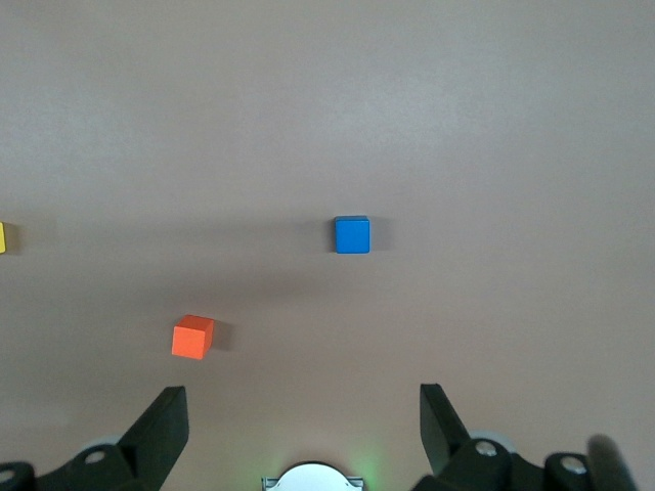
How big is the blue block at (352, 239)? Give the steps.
Actual span: about 5.4 cm
Edges: (352, 216), (352, 253)
Span in the image = 253 - 216 = 37 px
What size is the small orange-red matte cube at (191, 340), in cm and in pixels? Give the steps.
Actual span: about 6.7 cm
Edges: (189, 357), (196, 316)
Span in the image = sqrt((196 - 189)^2 + (357 - 316)^2) = 42 px
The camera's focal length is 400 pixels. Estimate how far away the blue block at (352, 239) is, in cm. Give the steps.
Depth = focal length * actual span / span in the image = 400 * 5.4 / 37 = 58.4 cm
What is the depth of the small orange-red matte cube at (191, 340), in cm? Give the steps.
Depth = focal length * actual span / span in the image = 400 * 6.7 / 42 = 63.8 cm
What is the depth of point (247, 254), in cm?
63.7
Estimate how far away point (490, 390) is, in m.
0.682
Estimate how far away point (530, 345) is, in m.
0.662
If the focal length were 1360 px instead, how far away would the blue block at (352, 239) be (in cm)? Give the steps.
Depth = focal length * actual span / span in the image = 1360 * 5.4 / 37 = 198.5 cm
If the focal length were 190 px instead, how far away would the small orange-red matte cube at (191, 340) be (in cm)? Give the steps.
Depth = focal length * actual span / span in the image = 190 * 6.7 / 42 = 30.3 cm
